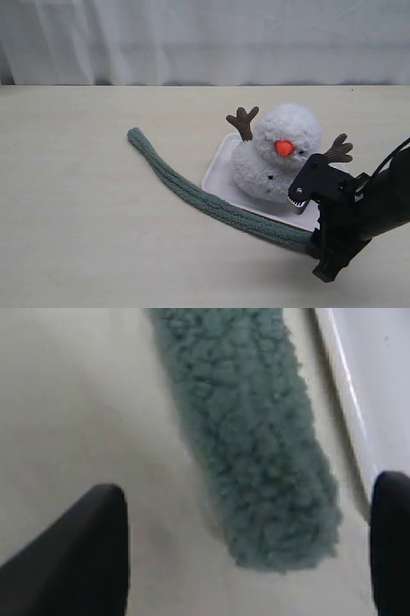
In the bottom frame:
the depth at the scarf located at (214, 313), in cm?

14.9 cm

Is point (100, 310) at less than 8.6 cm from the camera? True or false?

false

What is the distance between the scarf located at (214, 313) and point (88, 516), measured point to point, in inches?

2.7 in

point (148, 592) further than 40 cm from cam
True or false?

false

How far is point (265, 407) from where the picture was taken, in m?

0.150 m

